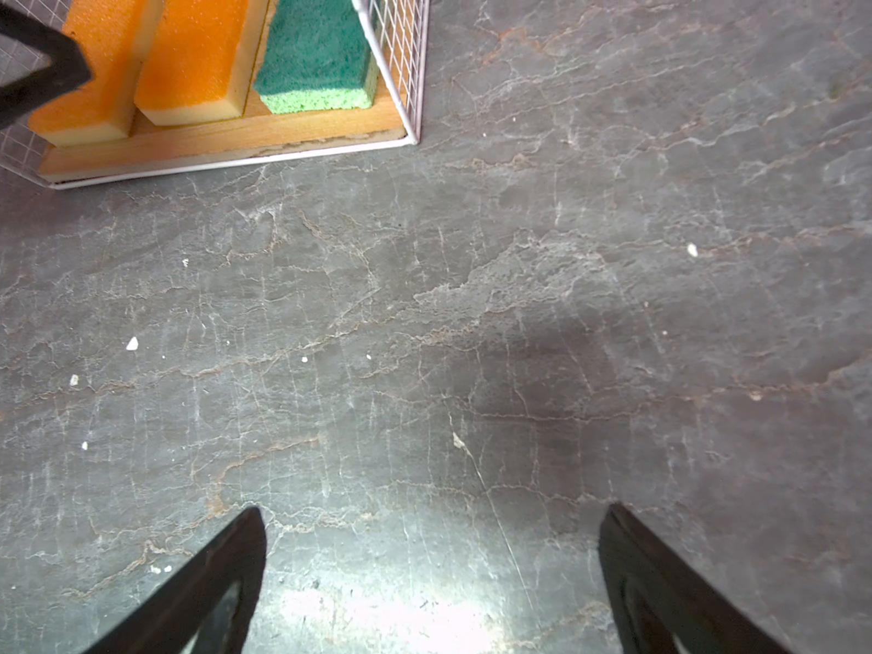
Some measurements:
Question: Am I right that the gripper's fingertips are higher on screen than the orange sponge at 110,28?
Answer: No.

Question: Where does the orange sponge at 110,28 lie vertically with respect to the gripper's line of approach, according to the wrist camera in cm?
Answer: Go 14.4 cm up.

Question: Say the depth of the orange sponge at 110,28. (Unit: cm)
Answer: Approximately 27.1 cm.

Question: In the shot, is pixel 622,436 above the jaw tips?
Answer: Yes.

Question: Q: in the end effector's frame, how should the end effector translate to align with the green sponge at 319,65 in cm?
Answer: It needs 5.8 cm left and 11.4 cm up.

